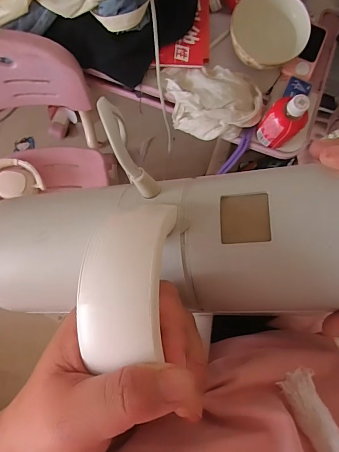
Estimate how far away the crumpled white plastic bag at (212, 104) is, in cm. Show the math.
Edges: (165, 94), (262, 95)
Real span: about 19.1 cm
Apparent span = sqrt((262 - 165)^2 + (95 - 94)^2) = 97 px
Focal length: about 350 px
Depth = focal length * real span / apparent span = 350 * 19.1 / 97 = 68.9 cm
